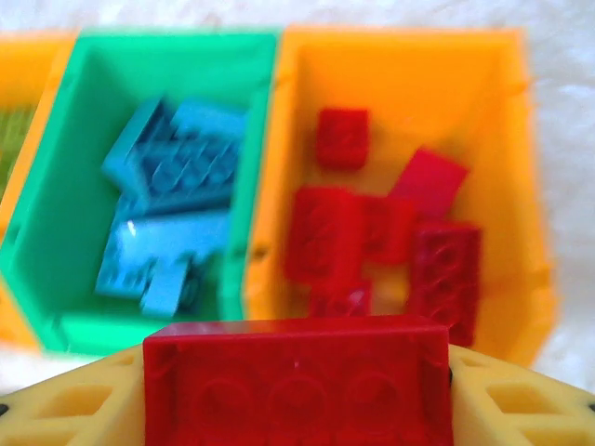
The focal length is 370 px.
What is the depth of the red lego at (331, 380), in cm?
7.1
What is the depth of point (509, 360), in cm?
15.2
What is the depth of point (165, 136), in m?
0.24
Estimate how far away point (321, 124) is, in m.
0.23
